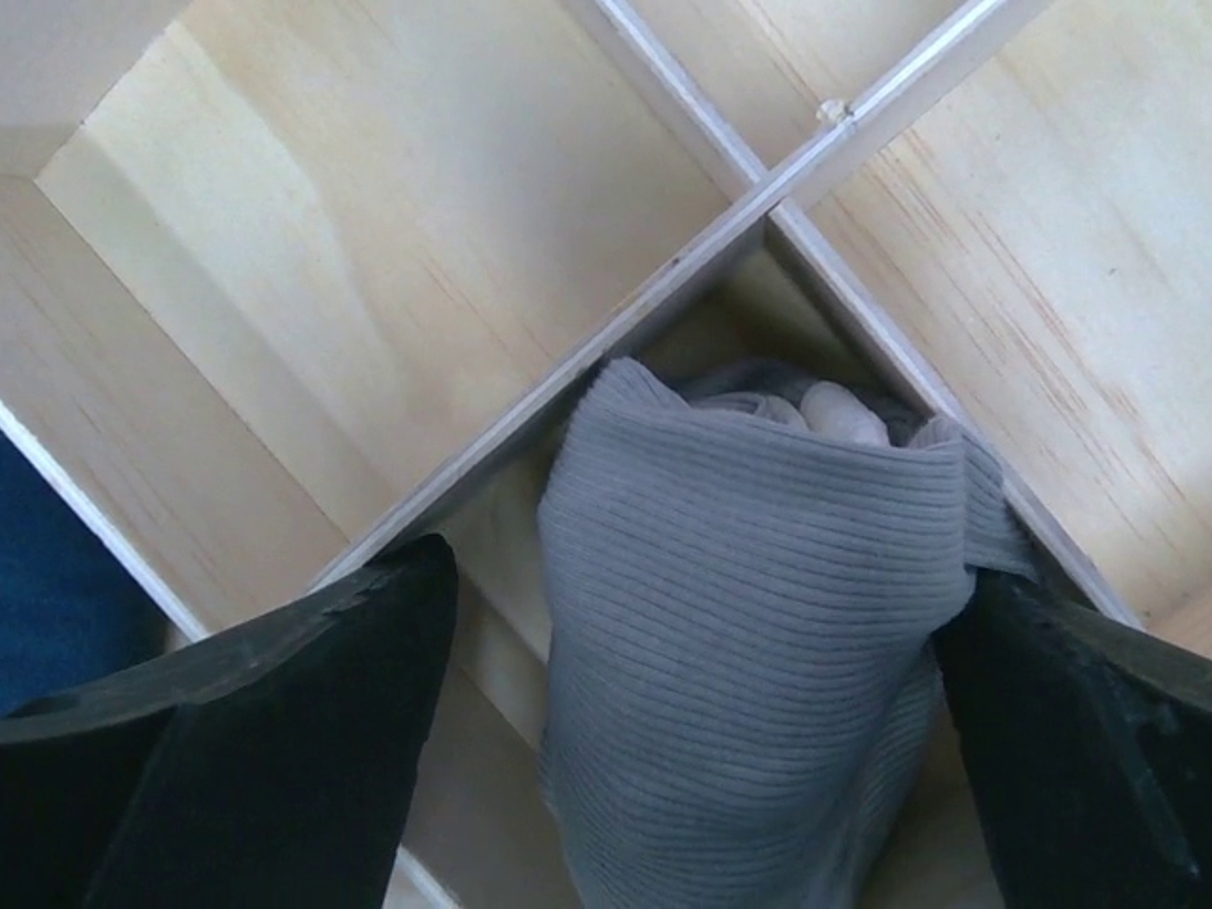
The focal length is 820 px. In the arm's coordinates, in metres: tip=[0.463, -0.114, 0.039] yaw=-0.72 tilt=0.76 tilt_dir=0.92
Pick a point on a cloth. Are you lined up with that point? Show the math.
Cloth: pixel (764, 548)
Where the gripper would land if lowered vertically: (687, 559)
Offset right in the image ≈ 0.013 m
Offset up in the image ≈ 0.013 m
Image right, in the arm's axes = (cos(yaw), sin(yaw)) = (cos(-0.72), sin(-0.72)) = (0.752, -0.659)
Image up, in the arm's axes = (-sin(yaw), cos(yaw)) = (0.659, 0.752)
Move = offset right * image right + offset up * image up = 0.013 * (0.752, -0.659) + 0.013 * (0.659, 0.752) = (0.018, 0.001) m
New position = tip + move = (0.463, -0.114) + (0.018, 0.001) = (0.481, -0.113) m
Distance to move = sqrt(0.018^2 + 0.001^2) = 0.018 m
Lined up (within 0.02 m)? 0.018 < 0.02, so yes
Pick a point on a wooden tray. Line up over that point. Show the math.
Wooden tray: pixel (305, 222)
Where the gripper would land if lowered vertically: (687, 559)
Offset right in the image ≈ -0.078 m
Offset up in the image ≈ 0.063 m
Image right, in the arm's axes = (cos(yaw), sin(yaw)) = (cos(-0.72), sin(-0.72)) = (0.752, -0.659)
Image up, in the arm's axes = (-sin(yaw), cos(yaw)) = (0.659, 0.752)
Move = offset right * image right + offset up * image up = -0.078 * (0.752, -0.659) + 0.063 * (0.659, 0.752) = (-0.017, 0.099) m
New position = tip + move = (0.463, -0.114) + (-0.017, 0.099) = (0.446, -0.015) m
Distance to move = sqrt((-0.017)^2 + 0.099^2) = 0.100 m
Lined up before moving (within 0.02 m)? 0.100 >= 0.02, so no
